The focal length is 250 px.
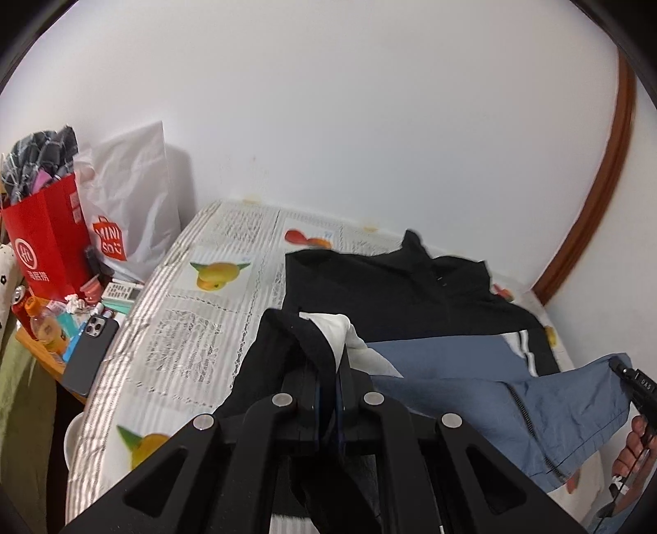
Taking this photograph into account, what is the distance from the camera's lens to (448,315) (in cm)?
35.4

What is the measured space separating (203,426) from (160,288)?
269 mm

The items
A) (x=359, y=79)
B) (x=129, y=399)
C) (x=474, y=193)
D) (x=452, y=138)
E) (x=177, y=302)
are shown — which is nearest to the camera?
(x=129, y=399)

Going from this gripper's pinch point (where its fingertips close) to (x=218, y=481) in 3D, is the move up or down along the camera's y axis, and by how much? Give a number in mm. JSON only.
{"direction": "down", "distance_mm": 21}

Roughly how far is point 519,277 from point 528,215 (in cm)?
19.6

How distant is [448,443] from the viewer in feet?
0.178

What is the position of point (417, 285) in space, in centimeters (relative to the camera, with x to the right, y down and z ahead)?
(14.3, 0.1, 36.9)

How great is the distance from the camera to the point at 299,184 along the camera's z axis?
1.448 ft

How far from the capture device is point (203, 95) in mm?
311

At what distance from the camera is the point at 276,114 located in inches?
13.77

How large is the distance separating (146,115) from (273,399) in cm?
55.0

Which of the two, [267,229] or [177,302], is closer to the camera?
[177,302]

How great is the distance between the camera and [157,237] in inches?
15.76

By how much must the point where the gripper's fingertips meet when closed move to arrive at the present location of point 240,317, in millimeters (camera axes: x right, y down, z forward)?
(-95, 3, 144)

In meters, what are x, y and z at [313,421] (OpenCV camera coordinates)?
(-0.003, 0.043, 0.070)

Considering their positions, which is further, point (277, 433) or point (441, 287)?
point (441, 287)

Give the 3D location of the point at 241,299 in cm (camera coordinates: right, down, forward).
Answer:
(-10.0, 1.8, 29.2)

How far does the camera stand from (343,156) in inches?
15.91

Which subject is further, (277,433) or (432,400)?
(432,400)

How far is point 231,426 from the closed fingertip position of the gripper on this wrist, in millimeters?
70

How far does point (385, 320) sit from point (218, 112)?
0.438 m

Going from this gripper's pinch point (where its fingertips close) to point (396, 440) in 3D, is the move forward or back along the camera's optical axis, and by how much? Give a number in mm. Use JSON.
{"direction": "back", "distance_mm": 73}

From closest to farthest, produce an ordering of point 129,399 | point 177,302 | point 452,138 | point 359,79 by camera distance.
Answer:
point 129,399 < point 177,302 < point 359,79 < point 452,138

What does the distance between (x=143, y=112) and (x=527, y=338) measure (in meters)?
0.869

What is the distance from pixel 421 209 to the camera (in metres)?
0.466

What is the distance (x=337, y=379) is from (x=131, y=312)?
10.83 inches

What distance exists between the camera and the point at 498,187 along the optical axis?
16.27 inches
